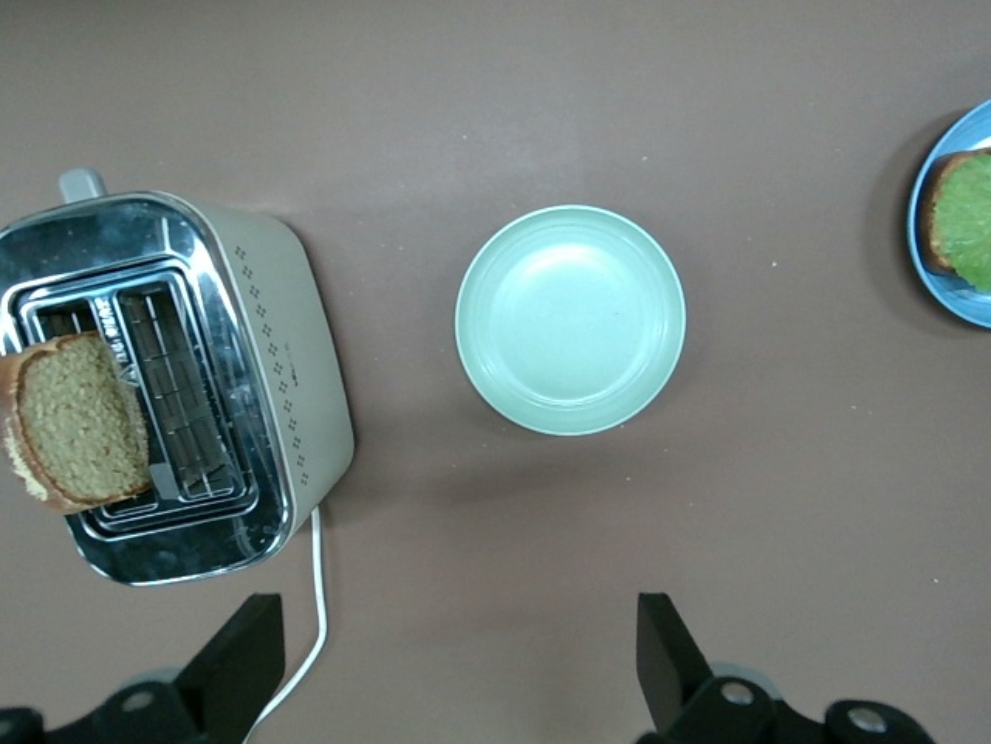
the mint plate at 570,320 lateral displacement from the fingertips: Right by 7 cm.
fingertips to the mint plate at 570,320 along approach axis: 38 cm.
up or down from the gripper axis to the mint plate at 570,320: Up.
